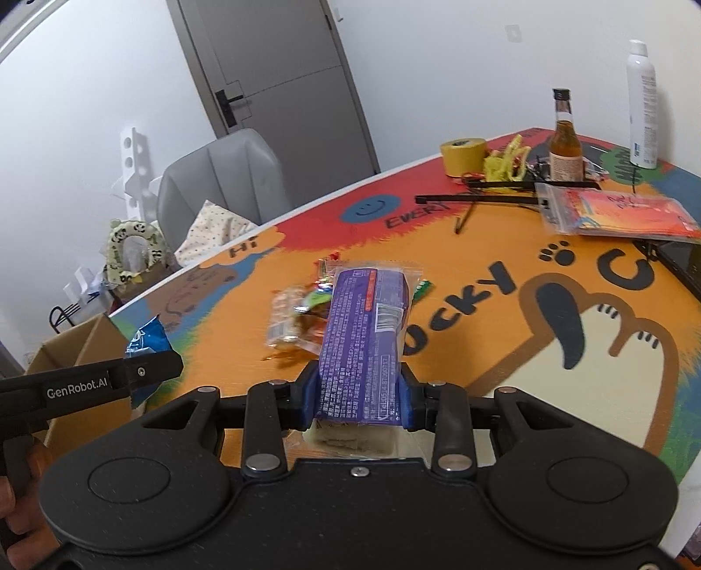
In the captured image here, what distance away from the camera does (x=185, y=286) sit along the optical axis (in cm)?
47.6

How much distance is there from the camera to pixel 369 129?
1847 millimetres

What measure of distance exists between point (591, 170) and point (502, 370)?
394mm

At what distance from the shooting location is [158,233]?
56.33 inches

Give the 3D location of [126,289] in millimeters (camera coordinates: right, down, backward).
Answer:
(-1275, -3, -1475)

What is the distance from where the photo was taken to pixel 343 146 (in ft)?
6.157

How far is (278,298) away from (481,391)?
211mm

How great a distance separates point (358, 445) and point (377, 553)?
3.28 inches

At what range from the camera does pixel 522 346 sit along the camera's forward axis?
0.733 ft

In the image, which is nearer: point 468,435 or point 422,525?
point 422,525

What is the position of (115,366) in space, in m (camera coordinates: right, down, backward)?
(-0.113, 0.036, -0.119)

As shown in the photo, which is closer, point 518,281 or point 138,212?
point 518,281

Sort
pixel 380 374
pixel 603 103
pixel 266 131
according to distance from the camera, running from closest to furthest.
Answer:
pixel 380 374 → pixel 603 103 → pixel 266 131

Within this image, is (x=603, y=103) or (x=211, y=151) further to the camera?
(x=211, y=151)

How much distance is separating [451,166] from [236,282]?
37.4cm

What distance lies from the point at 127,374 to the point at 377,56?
1.647 meters

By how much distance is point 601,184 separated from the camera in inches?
14.46

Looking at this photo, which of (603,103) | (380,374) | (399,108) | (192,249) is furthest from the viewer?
(399,108)

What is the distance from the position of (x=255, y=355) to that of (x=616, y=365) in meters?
0.311

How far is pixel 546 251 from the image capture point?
0.295 m

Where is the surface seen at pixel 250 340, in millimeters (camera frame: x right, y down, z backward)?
(-112, 52, -323)

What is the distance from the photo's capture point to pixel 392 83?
1.299 metres

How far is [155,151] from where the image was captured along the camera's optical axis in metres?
1.479
